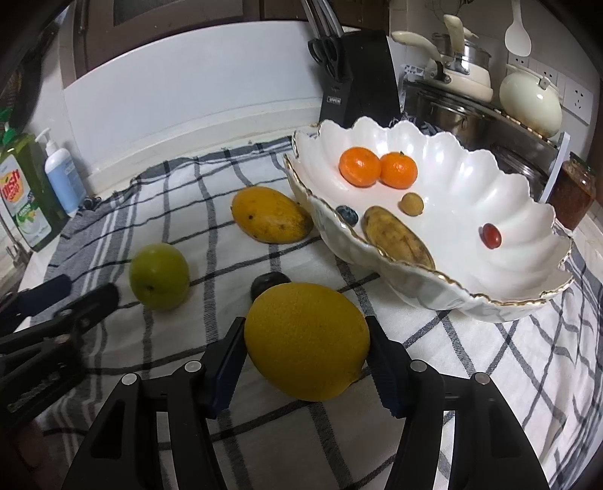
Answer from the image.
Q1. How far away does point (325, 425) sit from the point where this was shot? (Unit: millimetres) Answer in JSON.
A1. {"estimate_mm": 104}

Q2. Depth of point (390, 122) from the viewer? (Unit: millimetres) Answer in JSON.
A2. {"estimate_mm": 401}

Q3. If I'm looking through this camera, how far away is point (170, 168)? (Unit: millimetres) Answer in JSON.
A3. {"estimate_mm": 316}

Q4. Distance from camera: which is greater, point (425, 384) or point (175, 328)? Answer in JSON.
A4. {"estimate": "point (175, 328)"}

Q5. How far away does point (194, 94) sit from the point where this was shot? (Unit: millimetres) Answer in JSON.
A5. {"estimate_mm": 312}

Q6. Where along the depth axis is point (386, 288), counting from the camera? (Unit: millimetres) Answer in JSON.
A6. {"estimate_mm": 165}

